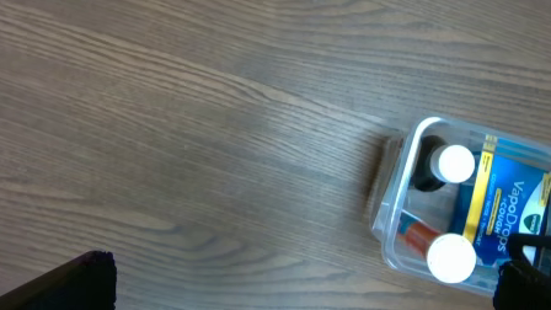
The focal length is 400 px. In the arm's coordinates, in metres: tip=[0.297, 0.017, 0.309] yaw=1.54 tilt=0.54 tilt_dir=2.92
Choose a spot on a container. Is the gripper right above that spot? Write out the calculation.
Container: pixel (391, 198)
Spot straight below the gripper: (269, 188)
Offset right in the image: about 0.097 m
Offset up in the image: about -0.003 m
Image right, in the arm's axes = (cos(yaw), sin(yaw)) = (cos(1.54), sin(1.54)) = (0.031, 1.000)
Image up, in the arm's axes = (-sin(yaw), cos(yaw)) = (-1.000, 0.031)
Move = offset right * image right + offset up * image up = 0.097 * (0.031, 1.000) + (-0.003) * (-1.000, 0.031) = (0.006, 0.097) m
Goal = tip + move = (0.297, 0.017) + (0.006, 0.097) = (0.303, 0.114) m
Distance to move = sqrt(0.006^2 + 0.097^2) = 0.097 m
Lined up (within 0.02 m)? 0.097 >= 0.02, so no
